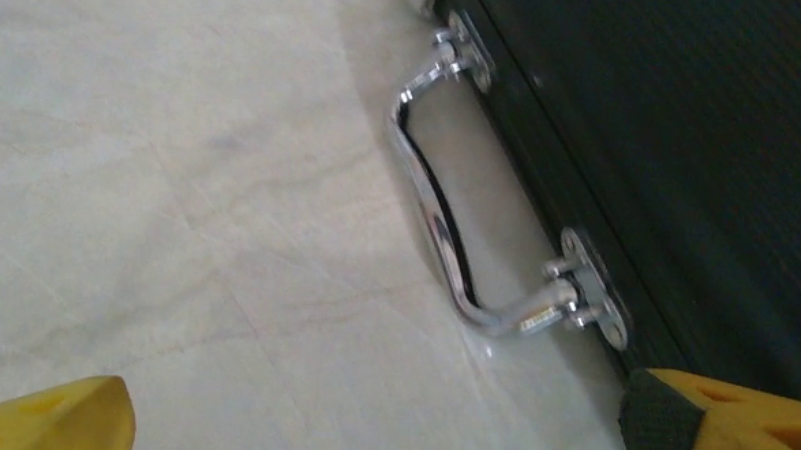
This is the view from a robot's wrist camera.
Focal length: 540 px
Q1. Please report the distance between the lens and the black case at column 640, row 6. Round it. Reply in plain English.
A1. The distance between the lens and the black case at column 640, row 6 is 16 centimetres.

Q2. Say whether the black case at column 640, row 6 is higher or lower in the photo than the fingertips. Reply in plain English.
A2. The black case at column 640, row 6 is higher in the photo.

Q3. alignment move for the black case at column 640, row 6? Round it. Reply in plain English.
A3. Aiming the tool tip at the black case at column 640, row 6 without moving forward requires 8 centimetres right and 6 centimetres up.

